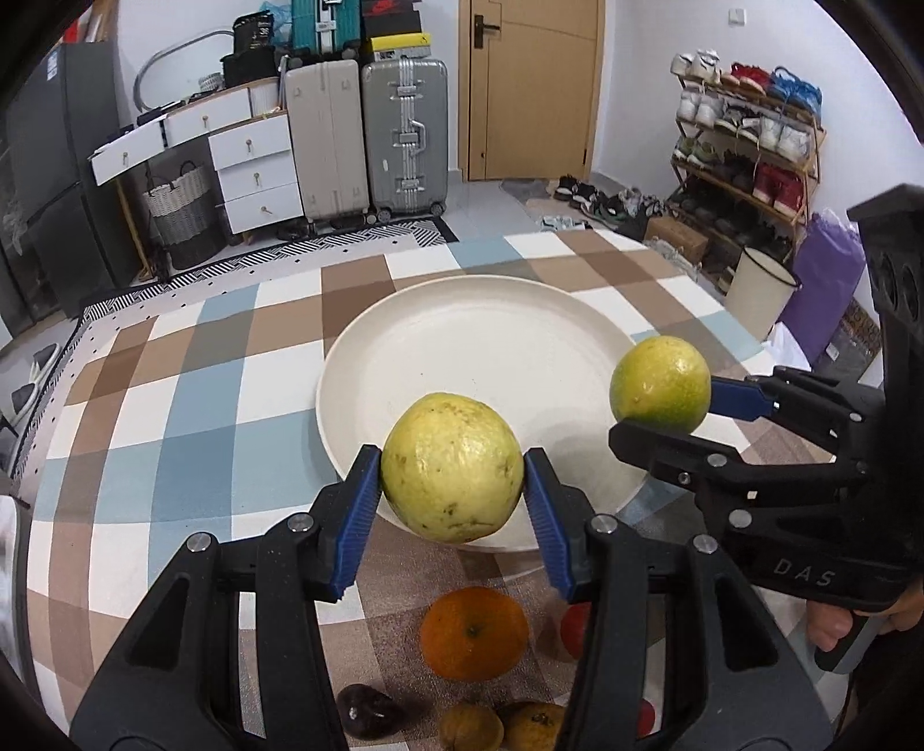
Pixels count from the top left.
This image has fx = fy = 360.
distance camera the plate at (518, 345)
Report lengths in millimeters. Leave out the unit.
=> 242
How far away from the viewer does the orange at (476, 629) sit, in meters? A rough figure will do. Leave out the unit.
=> 0.10
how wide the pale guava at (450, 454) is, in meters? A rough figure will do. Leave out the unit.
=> 0.04
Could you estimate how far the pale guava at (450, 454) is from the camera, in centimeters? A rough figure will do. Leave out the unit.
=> 10
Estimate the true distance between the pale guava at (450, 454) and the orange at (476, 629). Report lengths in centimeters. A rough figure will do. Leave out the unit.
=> 7
